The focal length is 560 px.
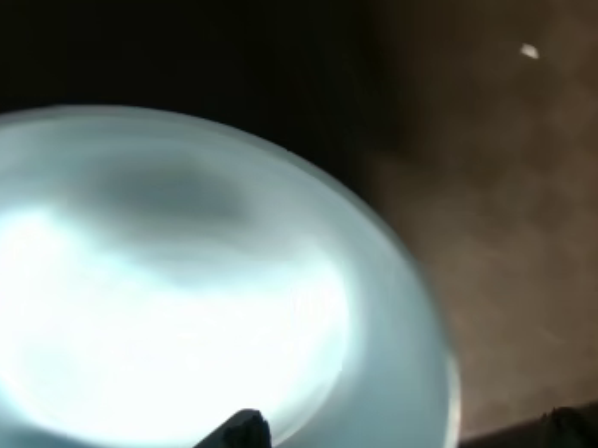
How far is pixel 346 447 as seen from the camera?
13.7 cm

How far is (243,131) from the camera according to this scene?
13.7 cm

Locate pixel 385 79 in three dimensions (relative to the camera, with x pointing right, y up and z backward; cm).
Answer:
(2.1, 3.5, -13.6)

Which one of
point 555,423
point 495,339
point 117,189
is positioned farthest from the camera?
point 495,339

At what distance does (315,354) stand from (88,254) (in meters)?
0.06

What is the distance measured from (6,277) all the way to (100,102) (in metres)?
0.04

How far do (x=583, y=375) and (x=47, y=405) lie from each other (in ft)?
0.49

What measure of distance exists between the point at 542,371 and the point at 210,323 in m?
0.10

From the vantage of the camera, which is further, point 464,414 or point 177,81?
point 464,414

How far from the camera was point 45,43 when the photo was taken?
0.433ft

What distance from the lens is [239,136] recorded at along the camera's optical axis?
0.440ft

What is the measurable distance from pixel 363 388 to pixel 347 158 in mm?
58

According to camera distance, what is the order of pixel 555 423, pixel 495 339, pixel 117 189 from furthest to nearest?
pixel 495 339, pixel 117 189, pixel 555 423

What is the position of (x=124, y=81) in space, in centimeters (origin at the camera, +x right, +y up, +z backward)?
(-3.8, 3.2, -13.5)

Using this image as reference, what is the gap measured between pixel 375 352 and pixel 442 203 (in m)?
0.04

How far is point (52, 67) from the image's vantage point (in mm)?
133

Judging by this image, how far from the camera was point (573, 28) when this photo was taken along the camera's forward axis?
0.436ft

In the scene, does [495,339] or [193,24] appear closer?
[193,24]

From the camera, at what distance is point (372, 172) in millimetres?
141

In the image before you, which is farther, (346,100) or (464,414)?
(464,414)

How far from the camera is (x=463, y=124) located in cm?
13.9

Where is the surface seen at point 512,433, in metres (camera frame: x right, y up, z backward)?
(0.066, -0.066, -0.164)

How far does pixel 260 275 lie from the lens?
5.49 inches
